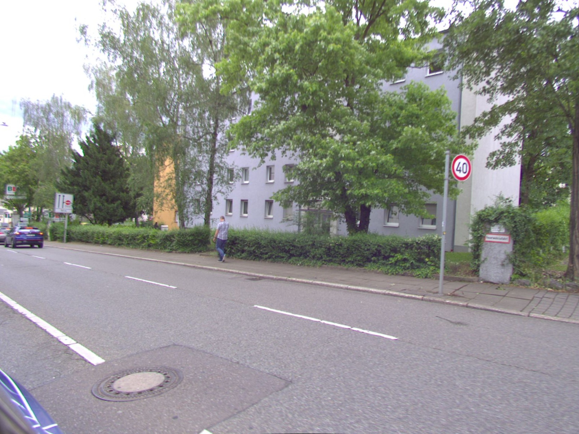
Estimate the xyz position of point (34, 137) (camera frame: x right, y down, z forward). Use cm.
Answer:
(-2756, -836, 4054)

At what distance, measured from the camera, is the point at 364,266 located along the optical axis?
11.5 meters

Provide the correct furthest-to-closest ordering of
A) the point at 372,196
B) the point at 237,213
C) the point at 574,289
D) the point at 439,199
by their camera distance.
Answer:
the point at 237,213 > the point at 439,199 > the point at 372,196 > the point at 574,289

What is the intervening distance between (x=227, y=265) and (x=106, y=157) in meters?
24.2

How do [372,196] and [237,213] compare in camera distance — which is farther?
[237,213]

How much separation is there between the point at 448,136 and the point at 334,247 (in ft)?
17.8

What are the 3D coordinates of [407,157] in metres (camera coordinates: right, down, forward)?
(4.19, -2.05, 12.62)

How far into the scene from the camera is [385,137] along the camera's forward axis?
1284cm

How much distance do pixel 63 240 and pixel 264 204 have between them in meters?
18.6

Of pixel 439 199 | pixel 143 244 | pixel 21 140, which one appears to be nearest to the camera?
pixel 439 199

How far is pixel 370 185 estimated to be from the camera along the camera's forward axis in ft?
37.1

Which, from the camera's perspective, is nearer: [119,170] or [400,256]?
[400,256]

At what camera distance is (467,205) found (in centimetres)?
1788

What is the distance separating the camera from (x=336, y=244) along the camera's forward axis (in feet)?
39.8

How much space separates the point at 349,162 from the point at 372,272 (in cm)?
341

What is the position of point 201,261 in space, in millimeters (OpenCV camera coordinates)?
(-3660, 1818, 15288)

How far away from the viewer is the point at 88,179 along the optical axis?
31761 mm

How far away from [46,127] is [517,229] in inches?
1794

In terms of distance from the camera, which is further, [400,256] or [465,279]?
[400,256]

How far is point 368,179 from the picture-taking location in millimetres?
11350

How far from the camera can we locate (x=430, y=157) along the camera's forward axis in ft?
40.4

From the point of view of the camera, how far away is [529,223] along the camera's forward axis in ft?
27.9

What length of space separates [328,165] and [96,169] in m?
27.8
